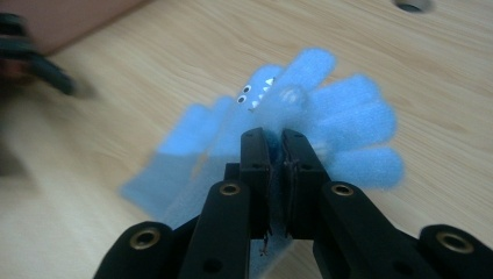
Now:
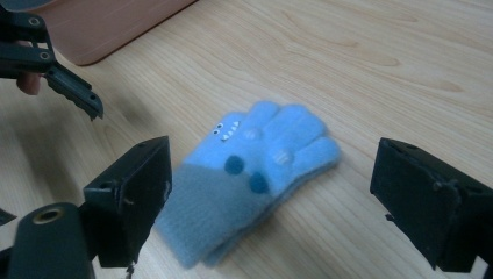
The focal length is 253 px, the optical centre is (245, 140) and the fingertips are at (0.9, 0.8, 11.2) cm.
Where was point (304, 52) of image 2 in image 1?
[252, 52]
